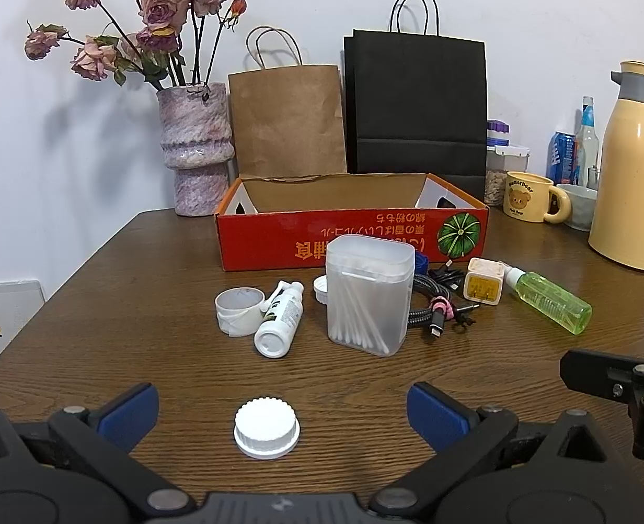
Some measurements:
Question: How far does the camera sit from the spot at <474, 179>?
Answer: 704 millimeters.

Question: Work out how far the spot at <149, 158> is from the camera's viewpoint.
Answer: 749 millimeters.

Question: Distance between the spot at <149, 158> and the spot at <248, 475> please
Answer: 724 millimeters.

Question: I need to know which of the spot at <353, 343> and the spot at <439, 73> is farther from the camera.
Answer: The spot at <439, 73>.

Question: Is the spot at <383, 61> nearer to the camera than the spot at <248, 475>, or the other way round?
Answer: The spot at <248, 475>.

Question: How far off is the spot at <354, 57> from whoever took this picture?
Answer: 615 millimeters.

